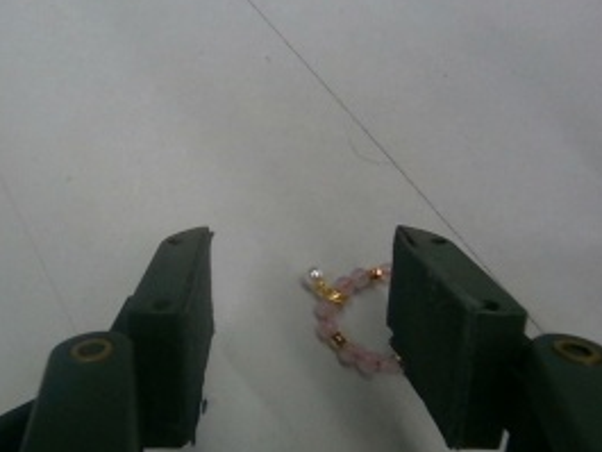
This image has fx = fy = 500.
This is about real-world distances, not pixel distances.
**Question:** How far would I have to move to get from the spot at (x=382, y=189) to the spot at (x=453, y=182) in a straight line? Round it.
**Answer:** Just about 2 cm.

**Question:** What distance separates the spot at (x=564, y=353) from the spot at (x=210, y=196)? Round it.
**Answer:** Straight line: 9 cm.

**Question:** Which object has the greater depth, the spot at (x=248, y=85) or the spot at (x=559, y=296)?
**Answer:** The spot at (x=248, y=85).

